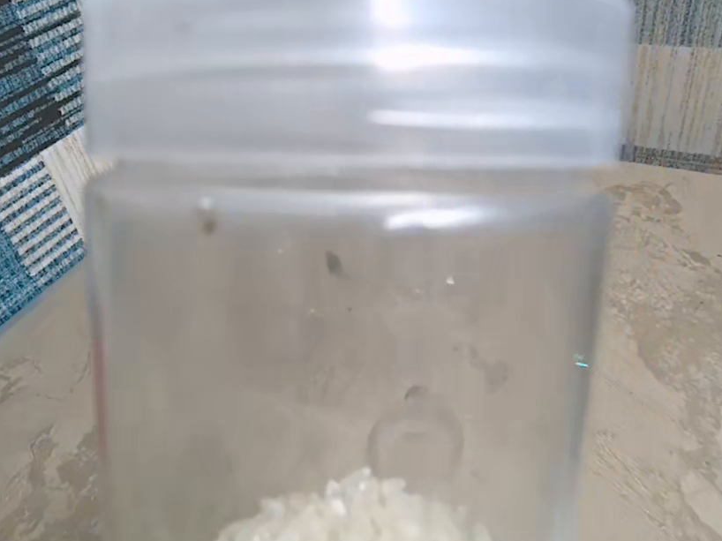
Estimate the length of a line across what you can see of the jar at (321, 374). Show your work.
True span ≈ 5.6 cm
Edges: (94, 374), (588, 374)
Span in pixels = 588 - 94 = 494 px
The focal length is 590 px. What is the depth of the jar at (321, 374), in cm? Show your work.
Depth = focal length × true span / span in pixels = 590 × 5.6 / 494 = 6.7 cm
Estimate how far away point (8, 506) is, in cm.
41.2
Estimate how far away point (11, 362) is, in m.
0.507
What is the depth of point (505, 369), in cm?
6.8
